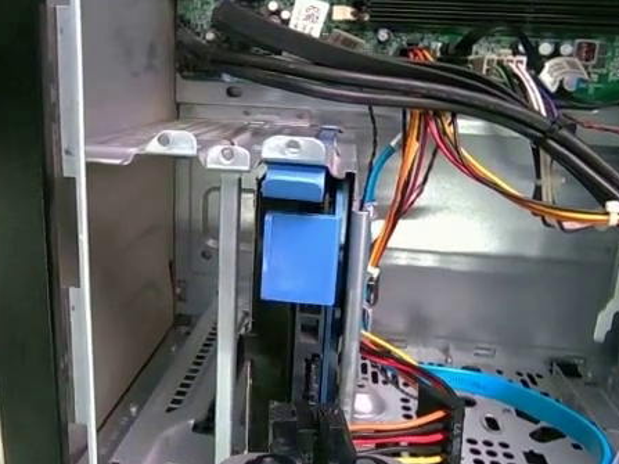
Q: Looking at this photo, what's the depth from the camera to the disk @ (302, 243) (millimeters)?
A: 155mm.
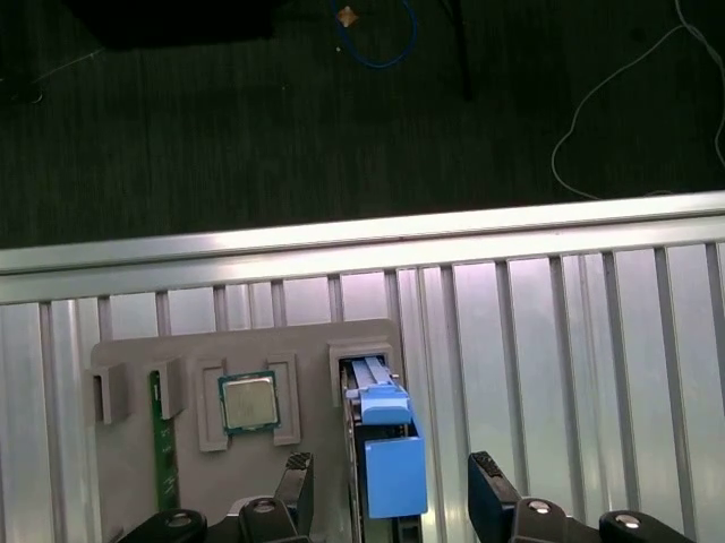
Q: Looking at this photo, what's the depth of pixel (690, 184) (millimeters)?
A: 1167mm.
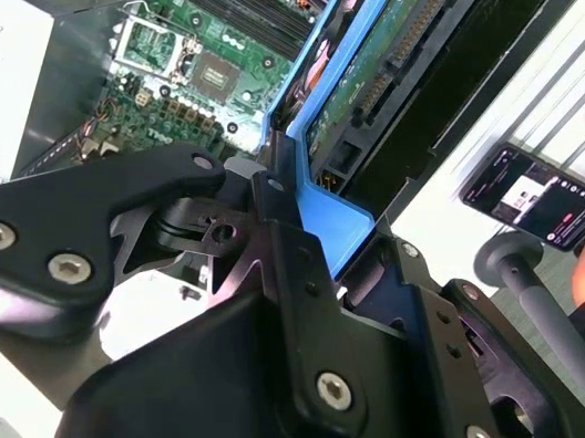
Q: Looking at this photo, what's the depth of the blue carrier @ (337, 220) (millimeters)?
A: 130mm.
